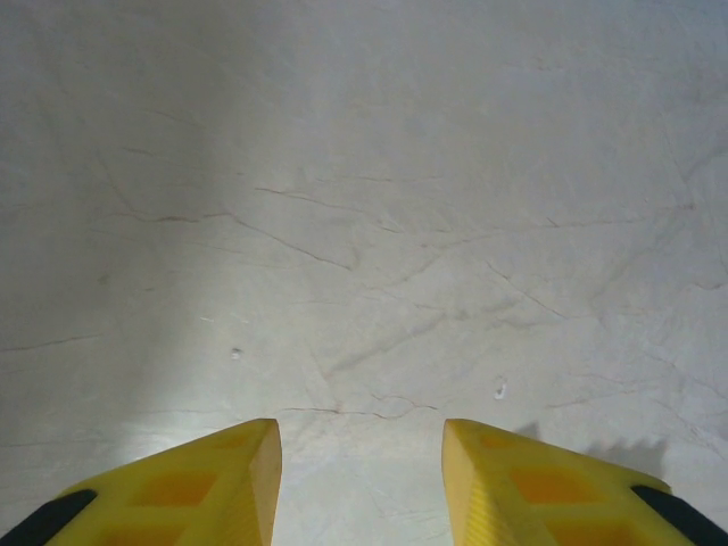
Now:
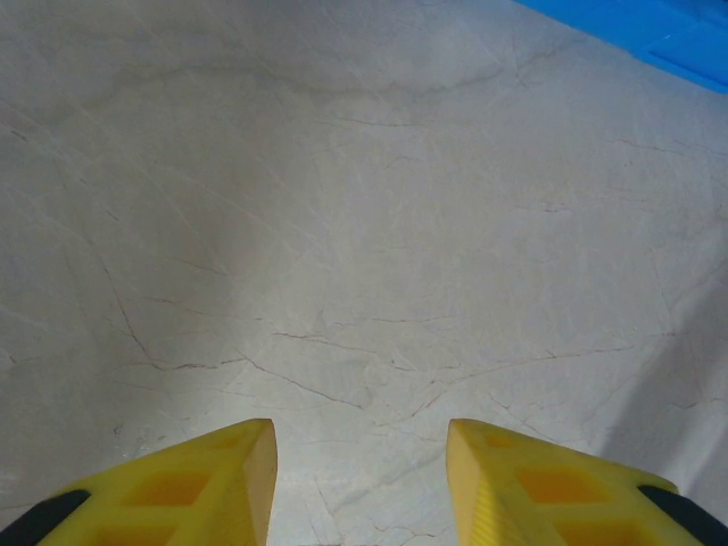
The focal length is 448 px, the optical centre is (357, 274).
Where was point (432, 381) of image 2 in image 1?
[424, 245]
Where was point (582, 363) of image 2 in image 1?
[588, 234]
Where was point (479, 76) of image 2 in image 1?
out of view
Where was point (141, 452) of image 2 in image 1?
[130, 303]
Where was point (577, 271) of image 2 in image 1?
[576, 134]
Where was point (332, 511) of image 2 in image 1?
[327, 375]
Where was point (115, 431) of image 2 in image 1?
[103, 281]
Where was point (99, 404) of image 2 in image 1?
[85, 253]
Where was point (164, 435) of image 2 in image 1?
[151, 287]
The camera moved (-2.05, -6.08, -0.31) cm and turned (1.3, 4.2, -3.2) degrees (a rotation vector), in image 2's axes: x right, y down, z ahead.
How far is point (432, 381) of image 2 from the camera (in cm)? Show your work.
Same point in image 1: (424, 245)
Lens distortion: small
With the camera's turn undone = (424, 245) rotated by (-1.3, -4.2, 3.2) degrees = (392, 258)
Parallax in y = 258 - 381 = -123 px
Pixels from centre = 258 - 274 = -16 px
Depth = (focal length * move down - pixels from centre * move ahead) / parallax = (448 * (-6.08) - (-16) * (-0.31)) / (-123) = (-2723.84 - 4.96) / (-123) = -2728.8 / (-123) = 22.2 cm
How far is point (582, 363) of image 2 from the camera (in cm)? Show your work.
Same point in image 1: (588, 234)
Lens distortion: small
With the camera's turn undone = (588, 234) rotated by (-1.3, -4.2, 3.2) degrees = (549, 257)
Parallax in y = 257 - 363 = -106 px
Pixels from centre = 257 - 274 = -17 px
Depth = (focal length * move down - pixels from centre * move ahead) / parallax = (448 * (-6.08) - (-17) * (-0.31)) / (-106) = (-2723.84 - 5.27) / (-106) = -2729.11 / (-106) = 25.7 cm
